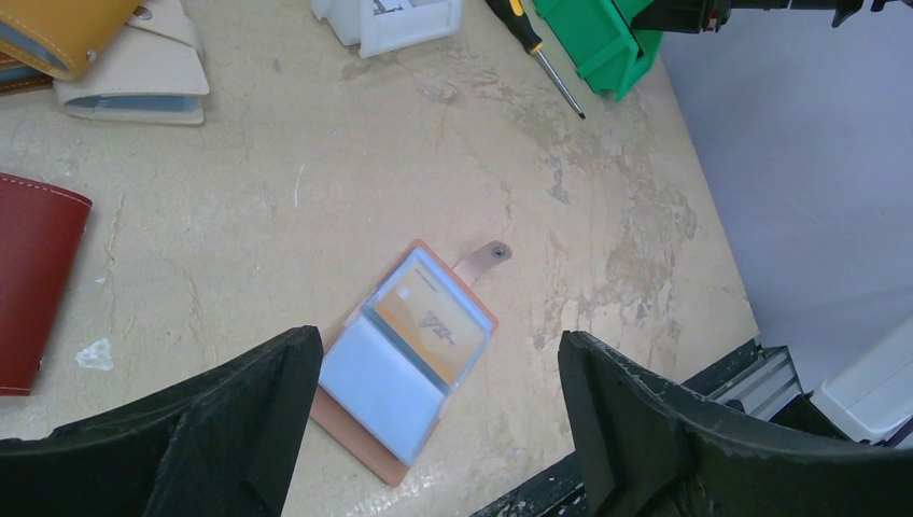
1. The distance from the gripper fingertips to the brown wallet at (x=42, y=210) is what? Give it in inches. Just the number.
9.0
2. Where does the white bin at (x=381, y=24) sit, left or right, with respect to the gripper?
left
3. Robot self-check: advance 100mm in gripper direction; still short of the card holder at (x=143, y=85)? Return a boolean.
true
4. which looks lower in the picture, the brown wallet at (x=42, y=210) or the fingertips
the fingertips
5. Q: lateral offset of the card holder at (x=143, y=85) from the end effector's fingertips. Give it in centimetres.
left by 18.3
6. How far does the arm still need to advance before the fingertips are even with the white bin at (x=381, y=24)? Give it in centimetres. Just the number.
30.4
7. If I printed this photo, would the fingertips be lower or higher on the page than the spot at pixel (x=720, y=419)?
higher
